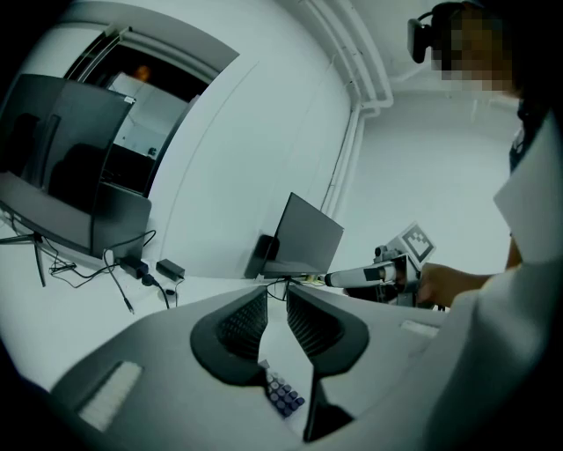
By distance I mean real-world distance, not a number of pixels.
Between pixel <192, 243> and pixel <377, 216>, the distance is 1.38 metres.
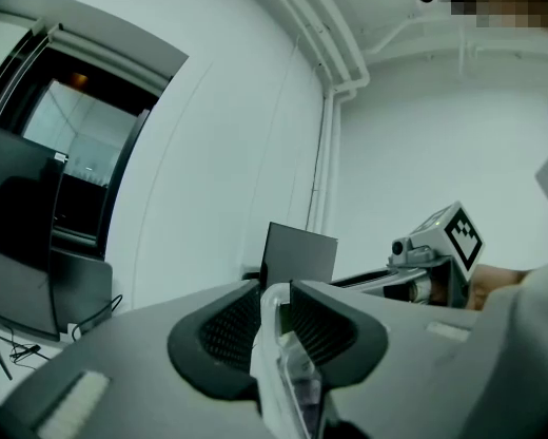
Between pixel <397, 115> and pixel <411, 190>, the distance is 0.79 metres.
